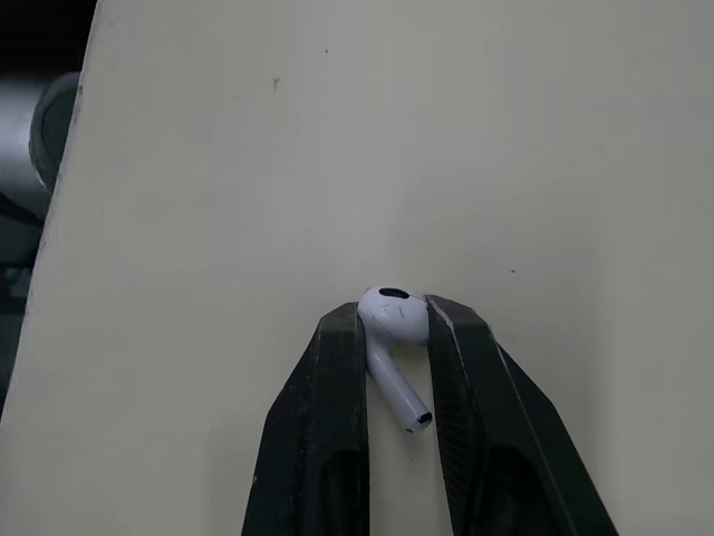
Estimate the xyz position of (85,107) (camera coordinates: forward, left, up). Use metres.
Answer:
(0.115, 0.073, 0.043)

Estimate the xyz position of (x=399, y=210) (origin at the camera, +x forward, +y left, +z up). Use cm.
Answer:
(10.3, -1.0, 1.4)

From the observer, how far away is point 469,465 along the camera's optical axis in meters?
0.066

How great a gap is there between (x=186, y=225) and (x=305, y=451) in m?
0.069

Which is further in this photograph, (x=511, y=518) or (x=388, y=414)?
(x=388, y=414)

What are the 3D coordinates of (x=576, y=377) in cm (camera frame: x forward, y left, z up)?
(9.8, -4.9, -2.4)

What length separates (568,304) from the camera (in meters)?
0.100

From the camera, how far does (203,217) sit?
0.350 feet

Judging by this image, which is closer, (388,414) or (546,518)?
(546,518)

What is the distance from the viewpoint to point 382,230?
10.3 centimetres

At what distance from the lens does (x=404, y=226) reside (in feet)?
0.337

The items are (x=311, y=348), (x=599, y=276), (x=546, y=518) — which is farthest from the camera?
(x=599, y=276)

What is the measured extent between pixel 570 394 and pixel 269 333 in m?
0.070

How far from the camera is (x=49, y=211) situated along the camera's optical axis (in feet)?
0.367

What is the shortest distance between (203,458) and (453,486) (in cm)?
5.8

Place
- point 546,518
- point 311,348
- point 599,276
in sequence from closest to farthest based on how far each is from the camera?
1. point 546,518
2. point 311,348
3. point 599,276

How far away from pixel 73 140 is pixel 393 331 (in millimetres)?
98

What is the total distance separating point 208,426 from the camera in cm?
10.0

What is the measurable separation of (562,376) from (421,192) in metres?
0.053

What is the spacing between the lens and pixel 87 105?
4.51 inches

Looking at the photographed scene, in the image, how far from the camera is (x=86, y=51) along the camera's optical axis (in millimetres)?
114

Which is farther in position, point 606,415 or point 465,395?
point 606,415
